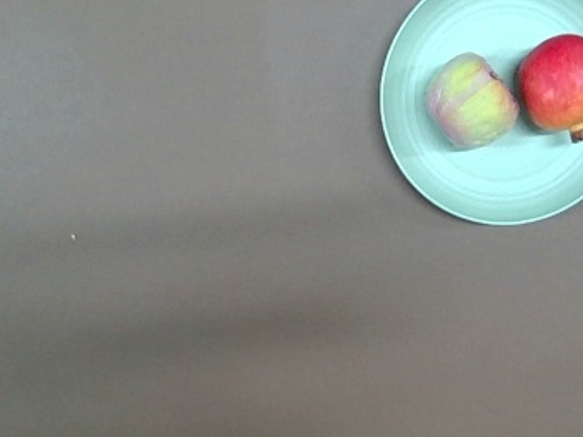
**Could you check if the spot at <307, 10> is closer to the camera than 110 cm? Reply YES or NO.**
YES

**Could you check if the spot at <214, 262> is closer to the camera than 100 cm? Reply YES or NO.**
YES

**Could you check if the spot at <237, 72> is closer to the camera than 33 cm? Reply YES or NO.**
NO

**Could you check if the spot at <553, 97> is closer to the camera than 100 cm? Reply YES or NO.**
YES

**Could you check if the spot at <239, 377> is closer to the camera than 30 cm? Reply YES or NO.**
NO

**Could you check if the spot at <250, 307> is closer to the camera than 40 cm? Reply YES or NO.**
NO

